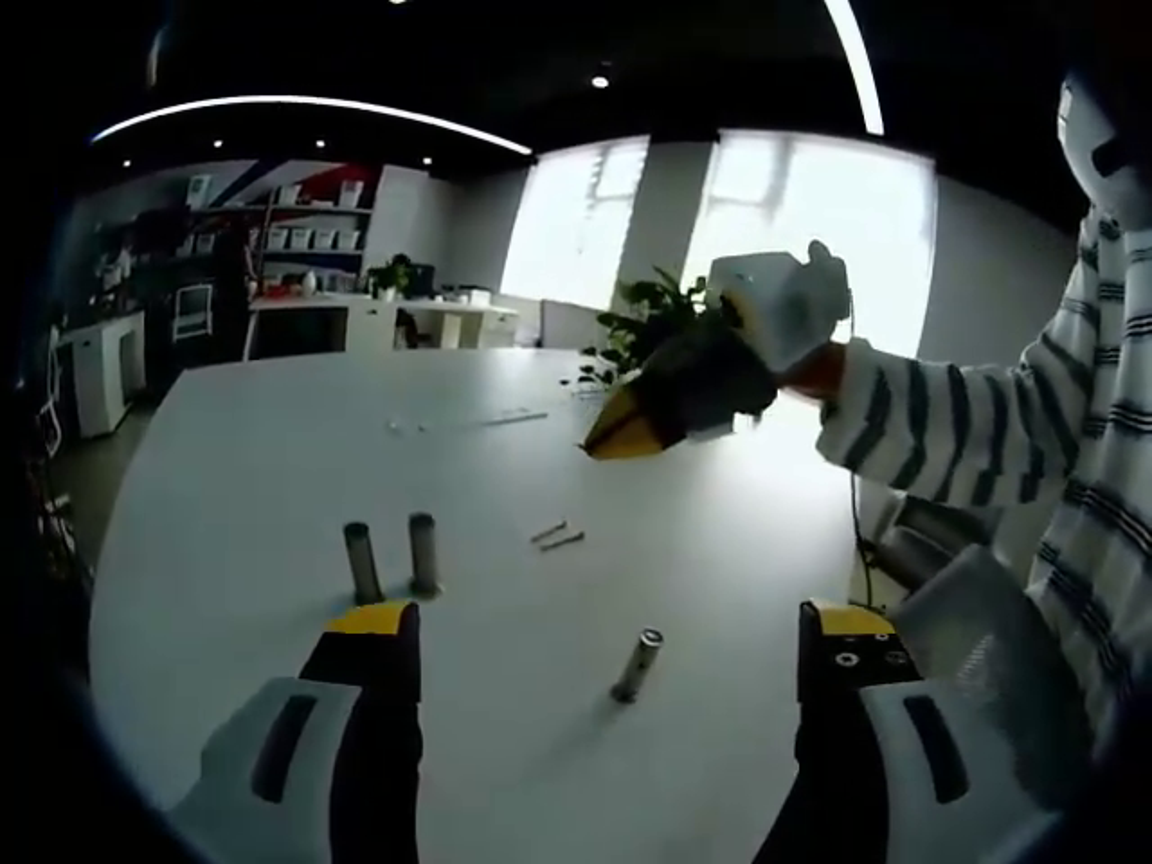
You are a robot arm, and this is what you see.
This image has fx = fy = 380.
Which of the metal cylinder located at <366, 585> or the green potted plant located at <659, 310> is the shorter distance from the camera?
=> The metal cylinder is nearer the lens.
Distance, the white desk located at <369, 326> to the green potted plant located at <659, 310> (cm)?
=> I'd say 243.1 cm.
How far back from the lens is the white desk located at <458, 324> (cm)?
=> Approximately 335.9 cm.
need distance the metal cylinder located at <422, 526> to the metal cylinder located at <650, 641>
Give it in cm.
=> roughly 16.3 cm
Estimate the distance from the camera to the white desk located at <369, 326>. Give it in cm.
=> Around 239.4 cm.
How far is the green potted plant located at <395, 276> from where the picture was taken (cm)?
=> About 271.3 cm.
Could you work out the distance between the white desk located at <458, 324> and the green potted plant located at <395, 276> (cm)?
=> Somewhere around 81.7 cm.
